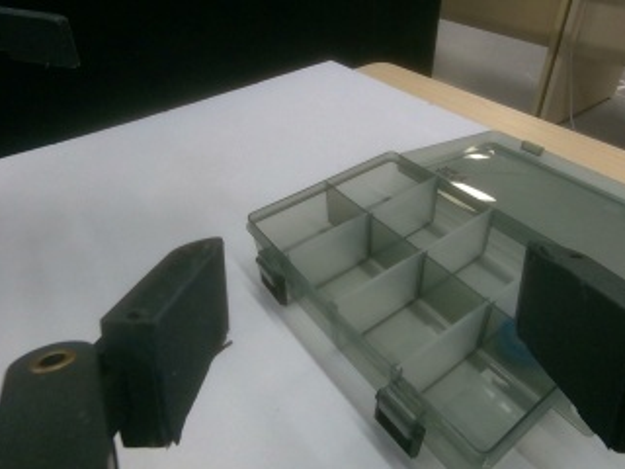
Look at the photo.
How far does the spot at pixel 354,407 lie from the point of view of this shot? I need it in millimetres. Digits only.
218
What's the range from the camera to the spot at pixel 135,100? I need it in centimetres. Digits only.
87
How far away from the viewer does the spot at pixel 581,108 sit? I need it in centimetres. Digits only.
172
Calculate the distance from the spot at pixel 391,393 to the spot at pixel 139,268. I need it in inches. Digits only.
8
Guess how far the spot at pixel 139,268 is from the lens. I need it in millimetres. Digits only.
312
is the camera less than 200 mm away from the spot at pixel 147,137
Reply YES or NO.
NO
